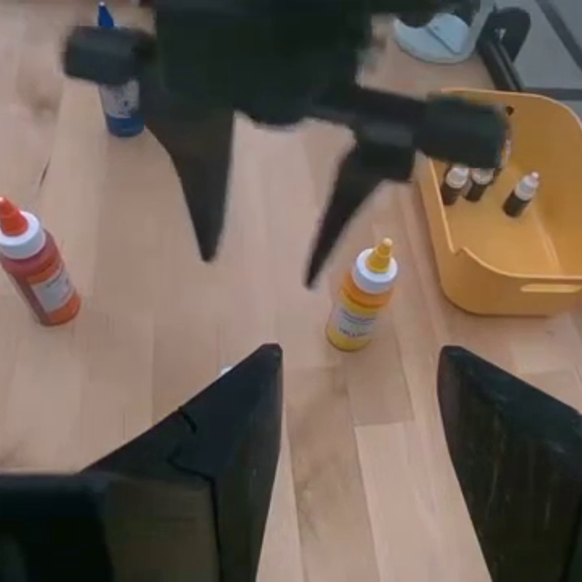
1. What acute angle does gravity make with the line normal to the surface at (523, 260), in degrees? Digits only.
2
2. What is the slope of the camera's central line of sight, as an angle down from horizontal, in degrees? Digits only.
58
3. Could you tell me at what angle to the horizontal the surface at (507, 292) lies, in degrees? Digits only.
84
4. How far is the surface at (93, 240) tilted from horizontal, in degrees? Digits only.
0
